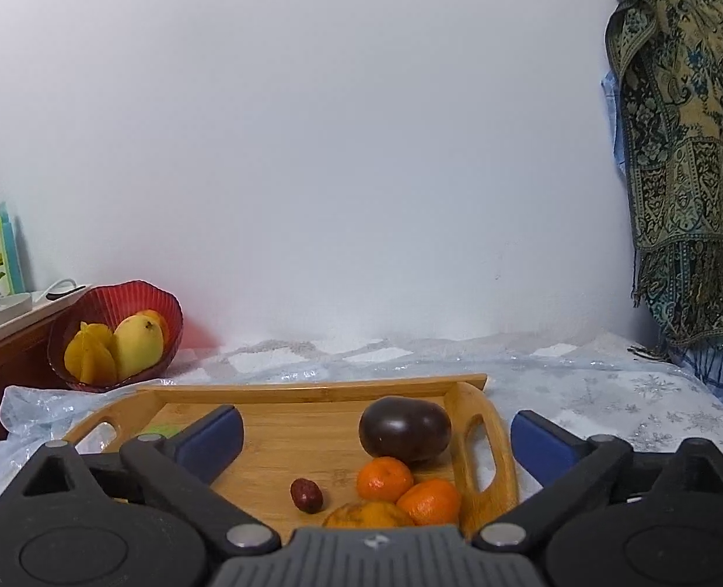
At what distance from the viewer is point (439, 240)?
638 mm

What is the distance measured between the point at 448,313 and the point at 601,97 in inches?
16.83

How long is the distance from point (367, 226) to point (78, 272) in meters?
0.559

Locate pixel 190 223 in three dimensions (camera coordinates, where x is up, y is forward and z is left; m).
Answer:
(0.115, 0.666, 0.279)

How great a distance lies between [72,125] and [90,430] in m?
0.604

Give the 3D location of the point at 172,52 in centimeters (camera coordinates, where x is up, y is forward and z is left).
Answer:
(39.9, 59.2, 31.6)

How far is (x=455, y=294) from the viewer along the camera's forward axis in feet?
2.150

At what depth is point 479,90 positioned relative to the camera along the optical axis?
0.572 meters

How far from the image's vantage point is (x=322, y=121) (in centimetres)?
60.7

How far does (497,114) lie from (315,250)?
34.2 centimetres

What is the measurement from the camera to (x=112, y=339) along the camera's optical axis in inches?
19.98

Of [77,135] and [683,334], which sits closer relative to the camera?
[683,334]

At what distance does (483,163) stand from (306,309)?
1.153 feet

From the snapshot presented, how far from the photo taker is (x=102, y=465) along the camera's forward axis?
0.252ft

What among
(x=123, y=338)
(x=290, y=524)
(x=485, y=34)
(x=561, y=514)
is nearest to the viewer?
(x=561, y=514)

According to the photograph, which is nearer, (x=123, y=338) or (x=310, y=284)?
(x=123, y=338)

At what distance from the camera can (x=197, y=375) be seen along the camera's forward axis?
549mm

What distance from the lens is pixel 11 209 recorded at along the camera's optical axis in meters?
0.689

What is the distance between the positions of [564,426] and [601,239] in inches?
15.50

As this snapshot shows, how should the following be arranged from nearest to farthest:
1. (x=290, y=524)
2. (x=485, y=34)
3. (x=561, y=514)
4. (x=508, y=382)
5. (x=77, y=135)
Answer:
(x=561, y=514) → (x=290, y=524) → (x=508, y=382) → (x=485, y=34) → (x=77, y=135)

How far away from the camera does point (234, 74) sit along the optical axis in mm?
597

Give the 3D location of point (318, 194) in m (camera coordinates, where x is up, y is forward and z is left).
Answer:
(0.148, 0.636, 0.064)
